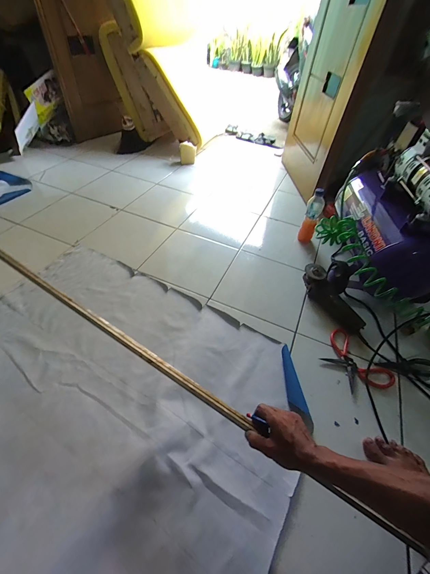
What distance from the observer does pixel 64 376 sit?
652mm

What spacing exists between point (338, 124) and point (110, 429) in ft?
4.170

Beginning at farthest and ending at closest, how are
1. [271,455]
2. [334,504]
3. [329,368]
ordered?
[329,368] → [334,504] → [271,455]

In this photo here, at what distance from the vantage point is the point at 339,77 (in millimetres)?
1011

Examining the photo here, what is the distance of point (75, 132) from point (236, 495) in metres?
1.899

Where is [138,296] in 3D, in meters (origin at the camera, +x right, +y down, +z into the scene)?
(-0.255, 0.031, 0.852)

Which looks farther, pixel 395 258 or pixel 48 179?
pixel 48 179

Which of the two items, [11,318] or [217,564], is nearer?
[217,564]

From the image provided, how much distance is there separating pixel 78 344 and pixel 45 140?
1421 mm

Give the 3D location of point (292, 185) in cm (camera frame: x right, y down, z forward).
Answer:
(44.7, -58.3, 147.2)

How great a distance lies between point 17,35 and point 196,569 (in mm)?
2147

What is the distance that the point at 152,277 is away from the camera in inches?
35.52

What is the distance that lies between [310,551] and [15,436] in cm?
64.3

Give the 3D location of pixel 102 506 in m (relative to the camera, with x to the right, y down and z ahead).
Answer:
(-0.209, 0.410, 0.477)

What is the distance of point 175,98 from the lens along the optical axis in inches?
56.23

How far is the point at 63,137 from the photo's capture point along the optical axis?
1499 mm

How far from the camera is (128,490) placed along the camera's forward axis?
1.625 ft

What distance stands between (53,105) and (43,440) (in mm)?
1640

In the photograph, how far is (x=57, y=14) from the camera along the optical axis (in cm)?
118.1

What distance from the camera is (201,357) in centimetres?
71.4

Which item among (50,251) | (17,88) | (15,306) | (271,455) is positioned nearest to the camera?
(271,455)

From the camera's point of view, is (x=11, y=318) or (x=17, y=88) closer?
(x=11, y=318)

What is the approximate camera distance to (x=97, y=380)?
25.59 inches
